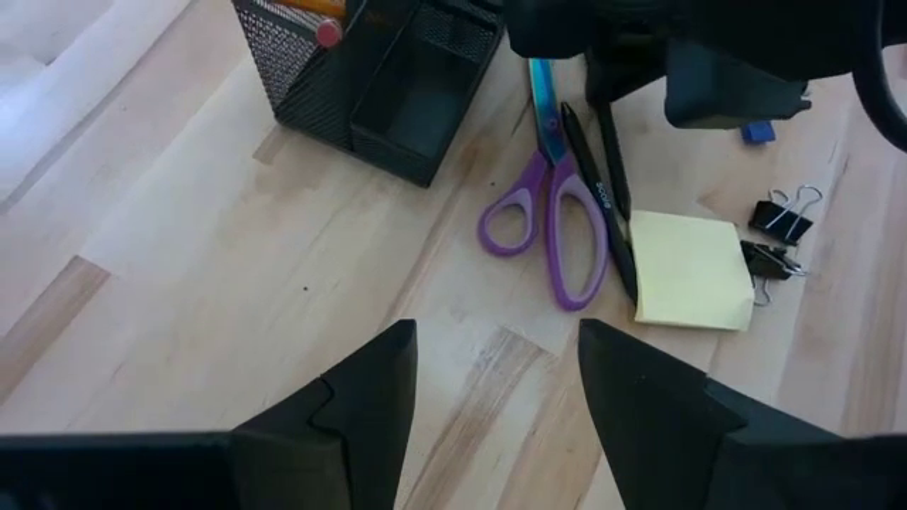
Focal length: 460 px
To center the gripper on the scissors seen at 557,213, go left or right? right
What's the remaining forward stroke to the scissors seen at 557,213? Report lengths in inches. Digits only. 7.3
